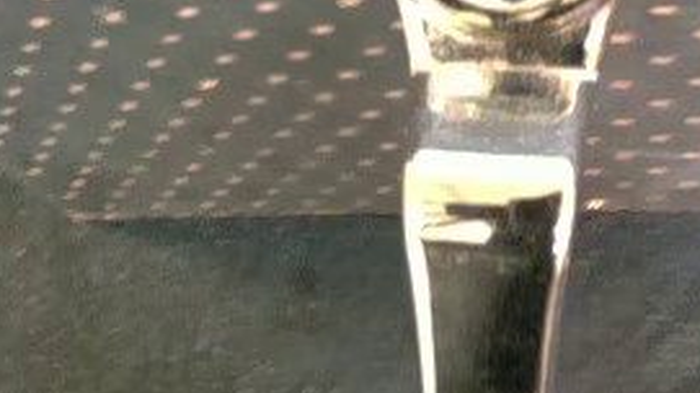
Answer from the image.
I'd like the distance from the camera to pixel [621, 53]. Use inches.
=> 10.0
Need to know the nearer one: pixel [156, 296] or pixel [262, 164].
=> pixel [262, 164]
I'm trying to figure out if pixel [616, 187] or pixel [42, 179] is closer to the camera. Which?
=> pixel [616, 187]
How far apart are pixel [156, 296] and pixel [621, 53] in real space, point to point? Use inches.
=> 10.1
